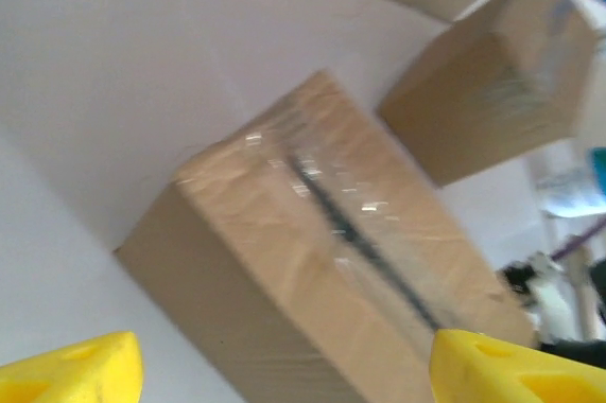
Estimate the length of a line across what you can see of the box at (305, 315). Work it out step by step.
Physical size ≈ 20.3 cm
Opposite edges: (233, 383), (434, 195)
Apparent size = √((434 − 233)² + (383 − 195)²) = 275 px
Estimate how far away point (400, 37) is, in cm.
59.9
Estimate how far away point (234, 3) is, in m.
0.47
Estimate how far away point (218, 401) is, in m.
0.32
